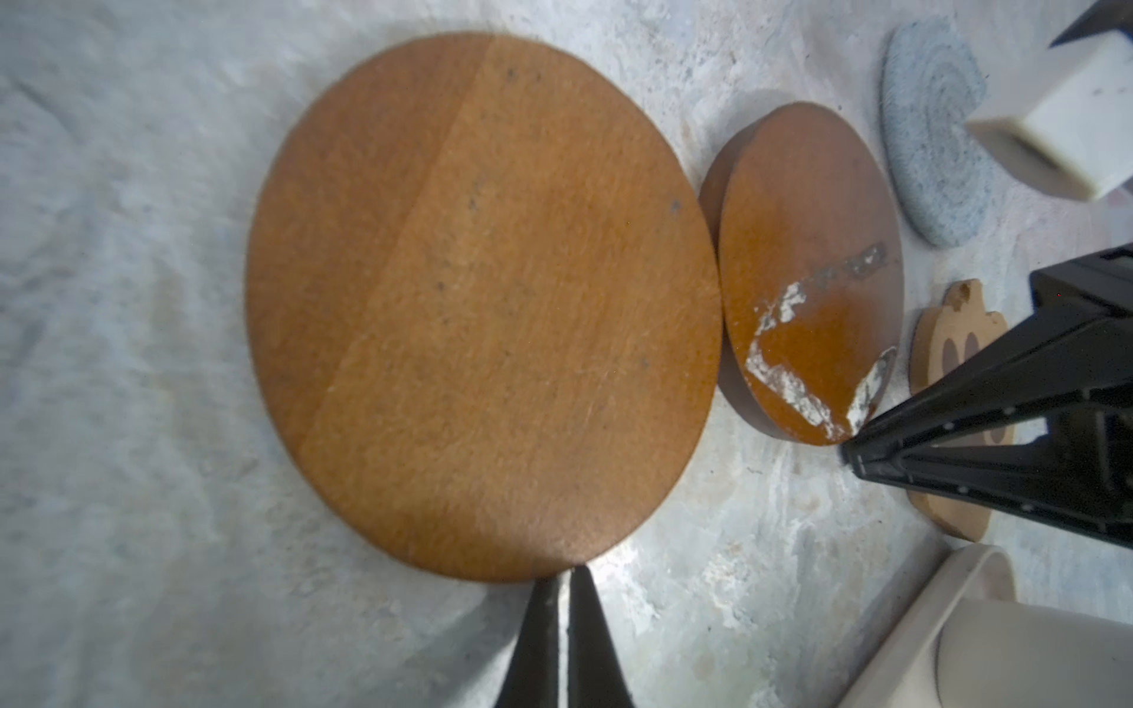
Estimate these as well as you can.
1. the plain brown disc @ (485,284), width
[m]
0.106 metres
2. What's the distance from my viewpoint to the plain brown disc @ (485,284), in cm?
8.0 centimetres
